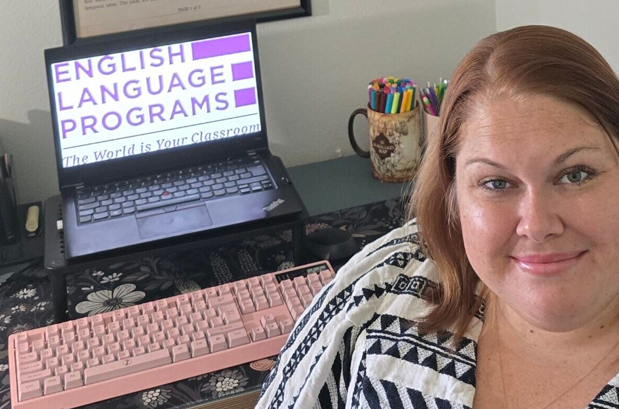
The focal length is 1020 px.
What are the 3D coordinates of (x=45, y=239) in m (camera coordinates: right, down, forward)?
(-0.47, 0.06, 1.83)

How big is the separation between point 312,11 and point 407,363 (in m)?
1.10

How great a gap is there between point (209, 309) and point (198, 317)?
2cm

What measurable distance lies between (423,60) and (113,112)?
0.71 m

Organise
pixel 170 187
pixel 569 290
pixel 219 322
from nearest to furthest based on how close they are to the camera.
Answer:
pixel 569 290
pixel 219 322
pixel 170 187

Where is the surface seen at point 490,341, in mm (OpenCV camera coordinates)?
(219, 165, 1219)

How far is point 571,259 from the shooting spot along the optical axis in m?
1.06

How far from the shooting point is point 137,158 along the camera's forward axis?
6.33 ft

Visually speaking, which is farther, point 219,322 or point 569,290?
point 219,322

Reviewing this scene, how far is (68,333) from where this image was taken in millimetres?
1601

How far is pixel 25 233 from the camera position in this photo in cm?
198

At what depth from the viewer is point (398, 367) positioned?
3.98 ft

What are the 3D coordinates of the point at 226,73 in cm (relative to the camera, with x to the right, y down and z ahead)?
(-16, -25, 196)

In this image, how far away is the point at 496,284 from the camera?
43.9 inches

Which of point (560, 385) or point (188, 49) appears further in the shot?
point (188, 49)

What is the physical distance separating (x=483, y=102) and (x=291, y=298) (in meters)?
0.61

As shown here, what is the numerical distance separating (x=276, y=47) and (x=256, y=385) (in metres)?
0.88

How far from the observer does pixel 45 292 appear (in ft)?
5.91

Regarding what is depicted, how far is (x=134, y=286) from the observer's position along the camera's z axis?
1796mm

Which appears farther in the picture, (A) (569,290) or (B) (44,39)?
(B) (44,39)

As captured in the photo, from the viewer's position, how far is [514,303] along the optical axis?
111 cm

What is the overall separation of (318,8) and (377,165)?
1.16 feet

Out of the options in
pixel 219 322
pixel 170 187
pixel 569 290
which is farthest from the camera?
pixel 170 187
